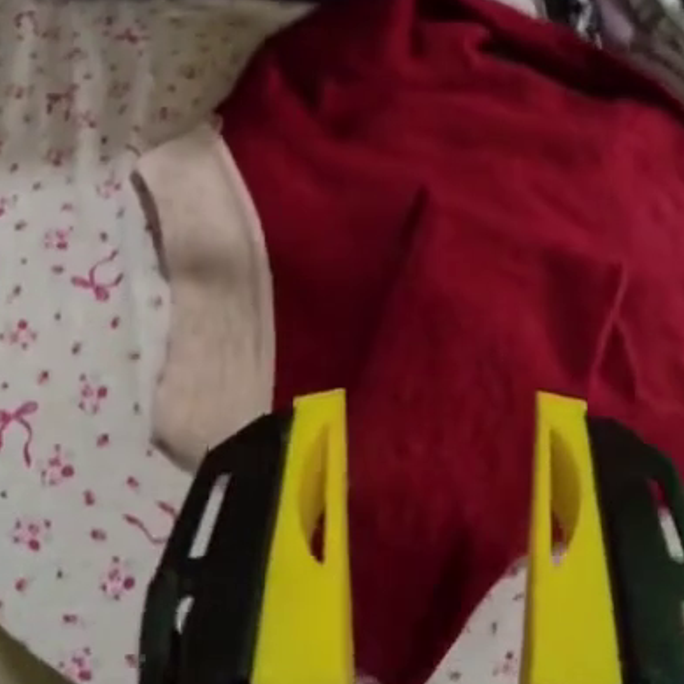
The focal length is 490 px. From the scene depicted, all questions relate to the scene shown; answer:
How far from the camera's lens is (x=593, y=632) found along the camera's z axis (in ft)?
0.191

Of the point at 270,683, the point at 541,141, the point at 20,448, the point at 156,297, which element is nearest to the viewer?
the point at 270,683

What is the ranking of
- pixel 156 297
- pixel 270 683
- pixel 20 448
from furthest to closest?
pixel 156 297, pixel 20 448, pixel 270 683

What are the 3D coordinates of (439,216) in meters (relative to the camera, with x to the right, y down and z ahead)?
(0.059, -0.079, 0.300)

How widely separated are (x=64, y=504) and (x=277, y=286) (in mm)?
143

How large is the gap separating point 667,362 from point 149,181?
0.370m

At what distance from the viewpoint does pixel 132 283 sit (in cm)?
23.9

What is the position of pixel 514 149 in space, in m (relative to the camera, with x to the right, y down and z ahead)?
(0.129, -0.153, 0.356)

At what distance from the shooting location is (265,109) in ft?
0.949

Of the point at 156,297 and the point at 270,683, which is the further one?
the point at 156,297

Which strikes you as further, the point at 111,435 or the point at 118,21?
the point at 118,21

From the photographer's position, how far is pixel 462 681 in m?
0.203

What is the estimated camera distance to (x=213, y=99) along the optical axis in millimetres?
301

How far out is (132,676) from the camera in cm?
17.0

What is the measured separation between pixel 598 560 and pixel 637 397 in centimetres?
27.3

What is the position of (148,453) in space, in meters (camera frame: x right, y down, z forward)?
(-0.087, 0.047, 0.210)

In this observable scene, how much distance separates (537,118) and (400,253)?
8.59 inches

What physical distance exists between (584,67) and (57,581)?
0.578 meters

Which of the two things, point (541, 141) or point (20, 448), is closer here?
point (20, 448)

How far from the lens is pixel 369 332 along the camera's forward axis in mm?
253

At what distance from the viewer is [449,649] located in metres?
0.196

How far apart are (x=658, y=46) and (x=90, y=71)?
57.7cm

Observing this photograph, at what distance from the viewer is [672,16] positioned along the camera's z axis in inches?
15.91
